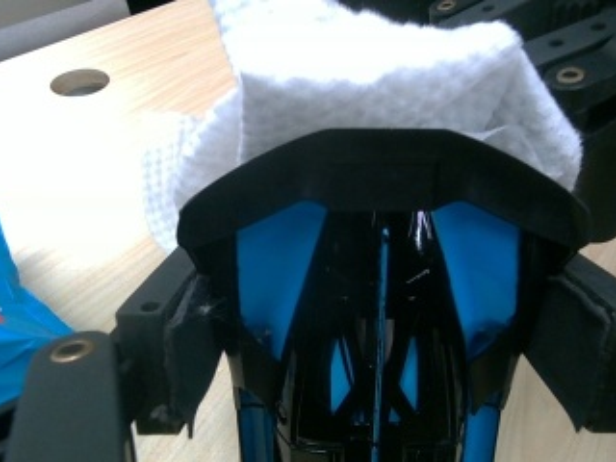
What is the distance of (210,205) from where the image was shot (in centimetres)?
6.8

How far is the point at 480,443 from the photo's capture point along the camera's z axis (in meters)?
0.084

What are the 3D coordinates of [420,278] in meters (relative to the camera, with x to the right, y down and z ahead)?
(0.020, 0.009, 0.075)

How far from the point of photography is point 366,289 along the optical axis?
7.7 centimetres

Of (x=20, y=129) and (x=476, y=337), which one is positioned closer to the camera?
(x=476, y=337)

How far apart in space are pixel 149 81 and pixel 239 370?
37.9 cm

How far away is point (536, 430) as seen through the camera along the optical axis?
7.93 inches

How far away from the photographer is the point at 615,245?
28.7cm

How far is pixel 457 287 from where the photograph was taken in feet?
0.246

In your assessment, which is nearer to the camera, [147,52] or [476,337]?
[476,337]

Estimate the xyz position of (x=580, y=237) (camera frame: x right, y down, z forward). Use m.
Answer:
(0.045, 0.001, 0.067)

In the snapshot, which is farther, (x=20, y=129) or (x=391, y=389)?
(x=20, y=129)

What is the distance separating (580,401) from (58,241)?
0.285 m

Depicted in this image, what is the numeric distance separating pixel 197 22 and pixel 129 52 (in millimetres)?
100

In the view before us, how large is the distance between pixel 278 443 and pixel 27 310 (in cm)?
16.6

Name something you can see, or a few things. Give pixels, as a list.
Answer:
- white wipe (382,77)

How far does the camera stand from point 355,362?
0.270 ft

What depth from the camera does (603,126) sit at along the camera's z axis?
0.092 meters
